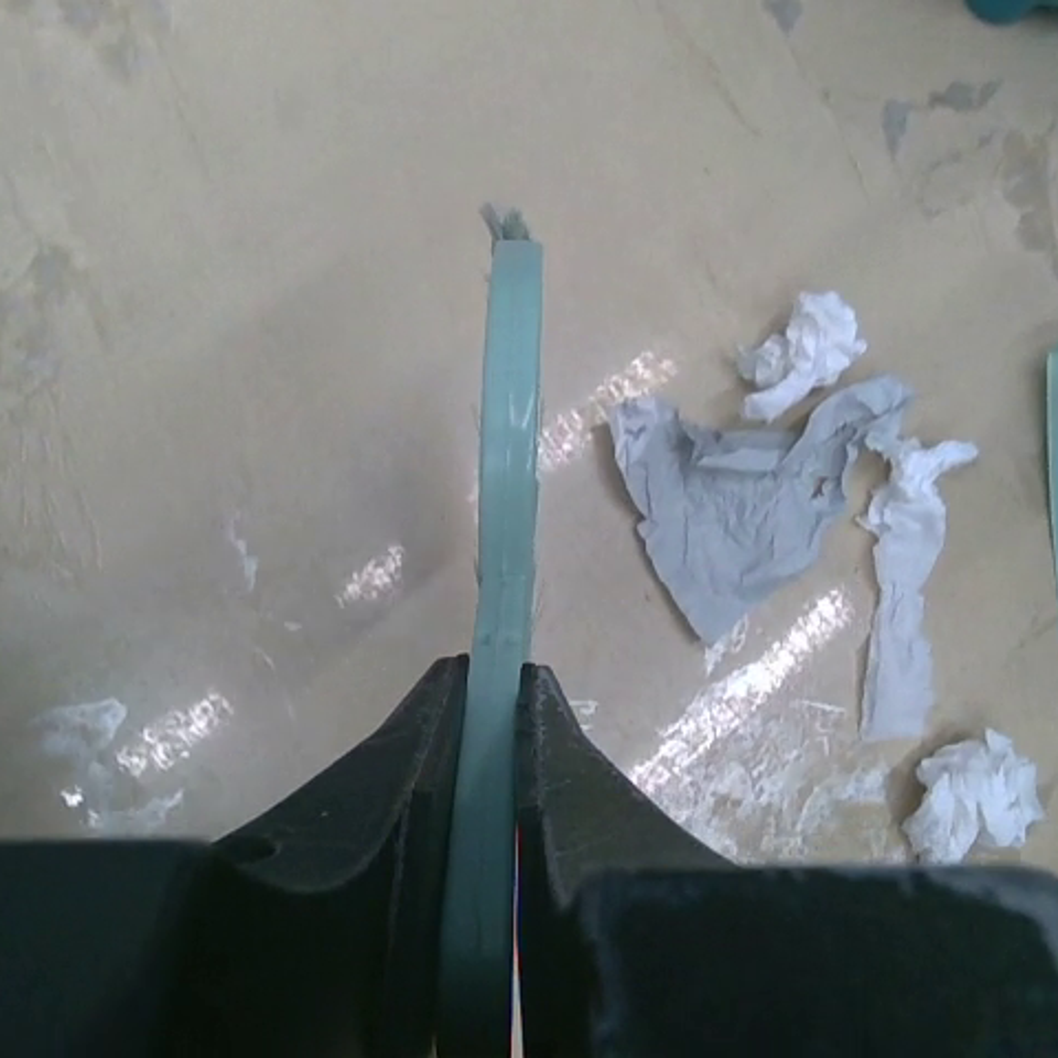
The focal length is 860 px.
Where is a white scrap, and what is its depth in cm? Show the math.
Pixel: (803, 358)
Opposite edges: (742, 407), (849, 308)
Span in pixels = sqrt((849 - 742)^2 + (407 - 308)^2) = 146 px
Actual span: about 6.0 cm
Depth = focal length * actual span / span in pixels = 860 * 6.0 / 146 = 35.3 cm
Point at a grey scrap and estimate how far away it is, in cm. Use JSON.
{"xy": [739, 505], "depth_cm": 35.5}
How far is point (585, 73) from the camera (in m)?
0.36
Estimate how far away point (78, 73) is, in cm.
32.1
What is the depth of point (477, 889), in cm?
10.4
